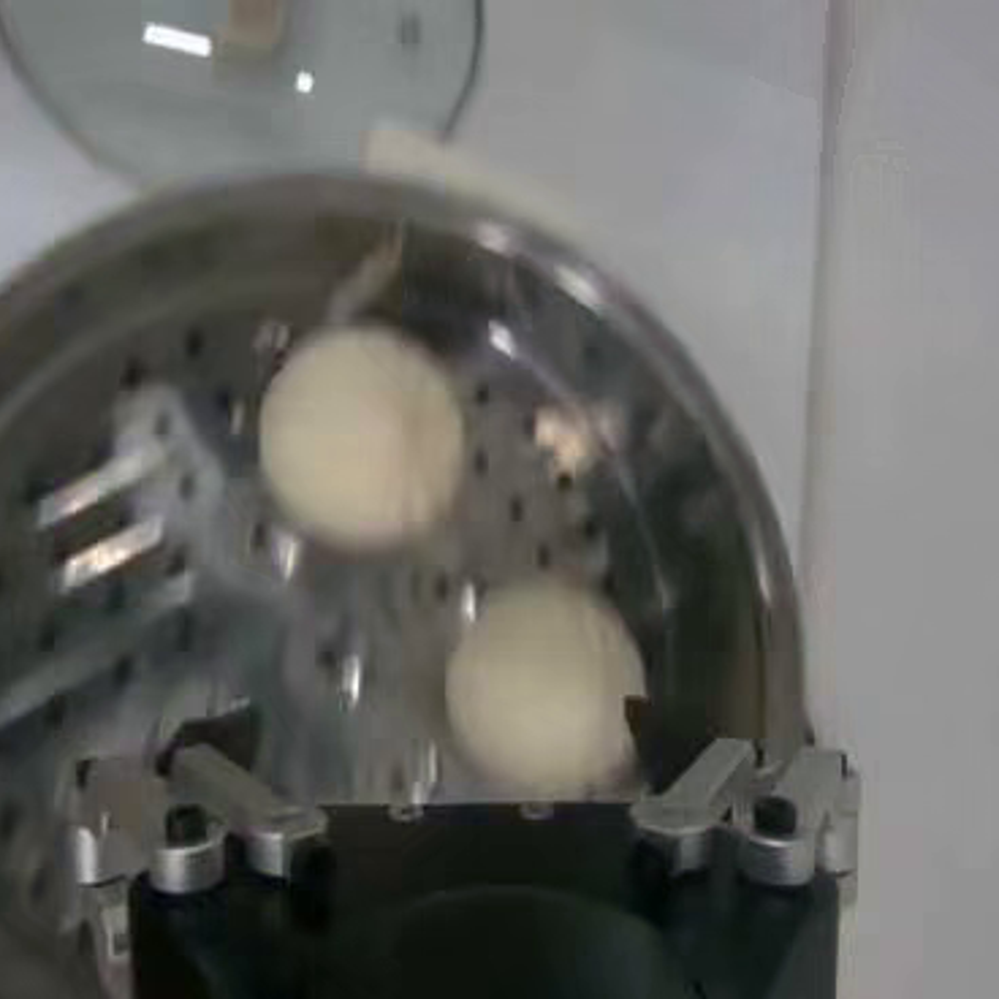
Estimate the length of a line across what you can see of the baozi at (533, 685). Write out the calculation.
Real size ≈ 7.0 cm
Opposite edges: (446, 685), (644, 685)
Size in the image = 644 - 446 = 198 px
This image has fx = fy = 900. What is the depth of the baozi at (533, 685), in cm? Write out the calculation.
Distance = focal length · real size / size in the image = 900 · 7.0 / 198 = 31.8 cm
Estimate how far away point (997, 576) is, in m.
0.566
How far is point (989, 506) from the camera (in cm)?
57.4
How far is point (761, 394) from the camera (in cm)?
56.8
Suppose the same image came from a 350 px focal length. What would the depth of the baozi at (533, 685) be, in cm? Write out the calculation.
Distance = focal length · real size / size in the image = 350 · 7.0 / 198 = 12.4 cm
